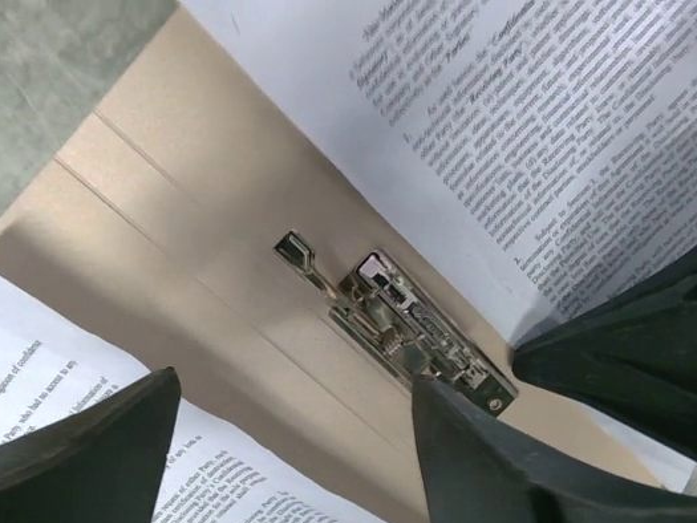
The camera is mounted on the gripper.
Are my finger tips less than 5 cm off from the metal clip at column 381, row 308?
Options: No | Yes
Answer:
No
